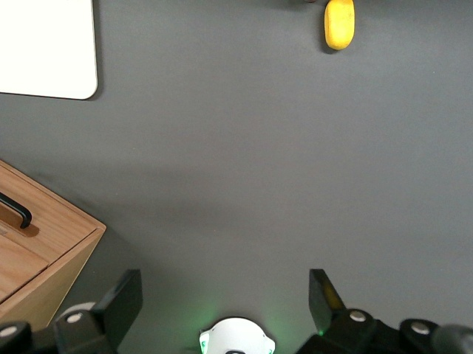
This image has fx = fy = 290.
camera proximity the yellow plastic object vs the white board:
yellow plastic object
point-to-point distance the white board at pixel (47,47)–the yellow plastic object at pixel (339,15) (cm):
52.6
